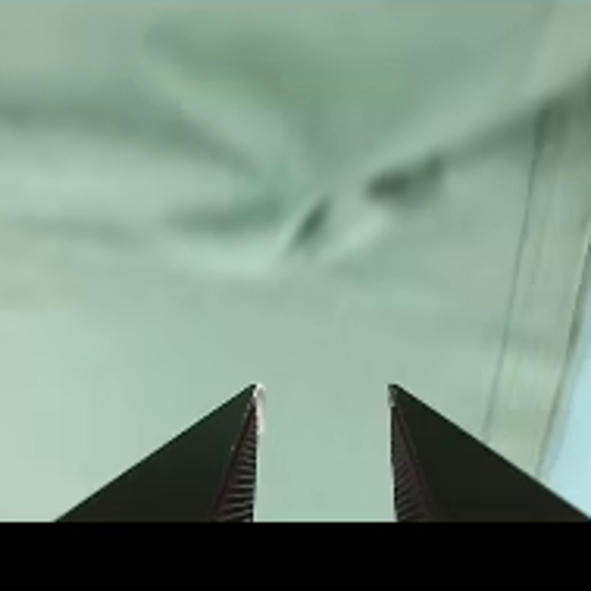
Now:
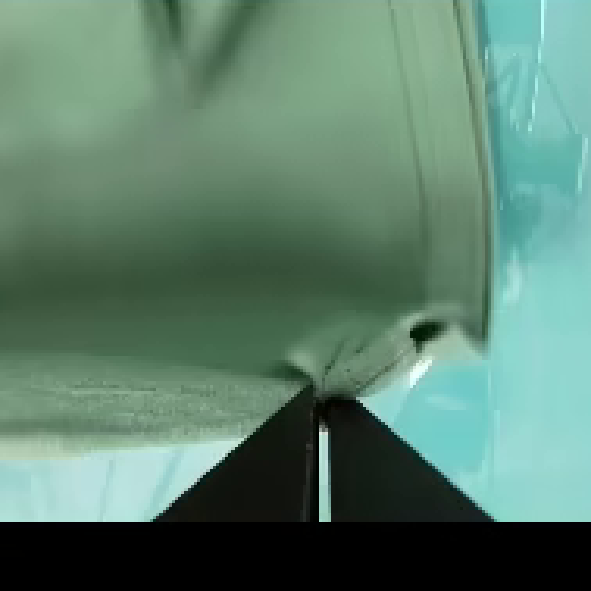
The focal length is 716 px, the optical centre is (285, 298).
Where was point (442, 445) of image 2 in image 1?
out of view
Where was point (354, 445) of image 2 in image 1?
on the gripper
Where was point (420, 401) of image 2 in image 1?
out of view
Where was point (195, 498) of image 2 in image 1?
on the gripper
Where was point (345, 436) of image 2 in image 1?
on the gripper
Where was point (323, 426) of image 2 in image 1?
on the gripper
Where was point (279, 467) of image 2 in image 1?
on the gripper
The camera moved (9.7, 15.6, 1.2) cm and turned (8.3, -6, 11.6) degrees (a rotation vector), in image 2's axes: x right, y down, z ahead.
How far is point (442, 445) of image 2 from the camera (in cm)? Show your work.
Same point in image 1: out of view, so can't triangulate
Estimated depth ≈ 33.2 cm
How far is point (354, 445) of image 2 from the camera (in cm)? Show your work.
Same point in image 1: it moves with the camera, so can't triangulate
Estimated depth ≈ 13.0 cm
